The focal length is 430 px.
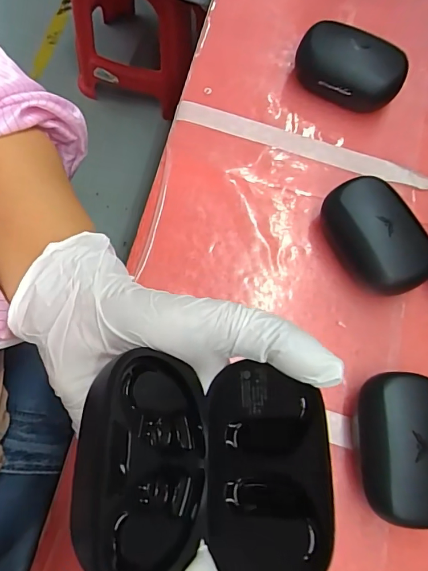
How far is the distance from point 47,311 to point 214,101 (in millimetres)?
248

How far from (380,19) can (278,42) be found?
0.342ft

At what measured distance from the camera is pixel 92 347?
0.183 metres

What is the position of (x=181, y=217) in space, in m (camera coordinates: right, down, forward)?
(-0.025, -0.051, 0.323)

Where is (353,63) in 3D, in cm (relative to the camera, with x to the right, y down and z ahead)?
(10.6, -17.0, 33.8)

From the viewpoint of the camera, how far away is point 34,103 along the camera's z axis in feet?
0.823

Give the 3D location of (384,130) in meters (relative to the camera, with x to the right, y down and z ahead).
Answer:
(0.142, -0.129, 0.368)

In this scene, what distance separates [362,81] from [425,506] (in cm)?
29.8

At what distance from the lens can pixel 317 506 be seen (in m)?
0.160

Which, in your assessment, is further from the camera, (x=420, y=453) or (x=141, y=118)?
(x=141, y=118)

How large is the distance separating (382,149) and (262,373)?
0.845ft

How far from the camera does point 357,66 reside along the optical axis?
338 millimetres

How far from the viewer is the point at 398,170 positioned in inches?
13.64

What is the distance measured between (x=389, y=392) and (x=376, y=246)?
0.309ft

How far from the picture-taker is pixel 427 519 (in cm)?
23.5

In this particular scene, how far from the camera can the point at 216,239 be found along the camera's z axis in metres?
0.319

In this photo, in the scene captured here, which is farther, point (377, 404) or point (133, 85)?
point (133, 85)

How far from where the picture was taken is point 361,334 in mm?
302

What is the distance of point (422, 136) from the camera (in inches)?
14.48

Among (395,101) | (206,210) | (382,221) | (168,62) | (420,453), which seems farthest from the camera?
(168,62)

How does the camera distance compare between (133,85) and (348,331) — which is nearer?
(348,331)

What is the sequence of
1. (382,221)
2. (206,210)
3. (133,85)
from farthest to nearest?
(133,85) → (206,210) → (382,221)

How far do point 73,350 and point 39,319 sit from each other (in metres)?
0.026
